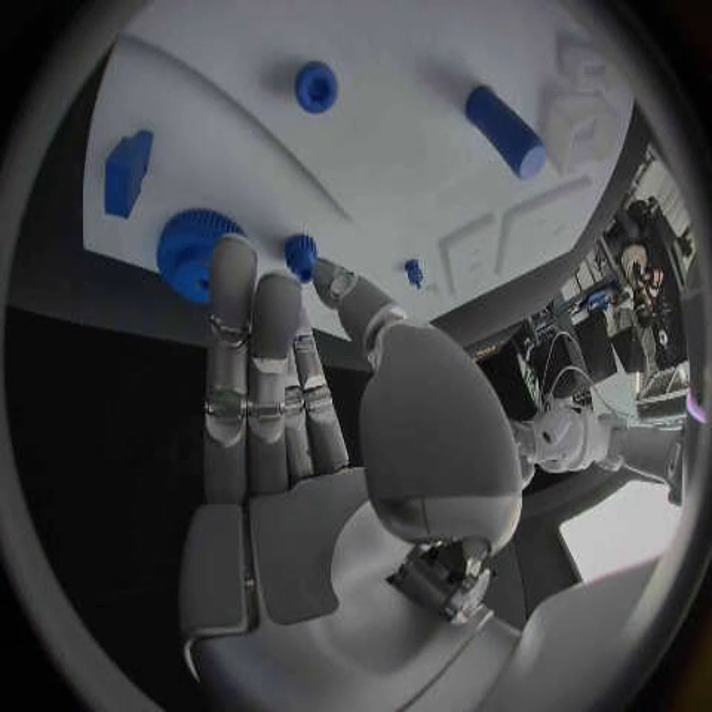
Depth estimate for the point at (226,159), please.
0.065 m

How much distance lies between the point at (227,224) and the point at (353,147), point to point?
0.073 m

Looking at this photo, would you say the point at (227,224) is nearer to the camera than the point at (470,254)?
yes

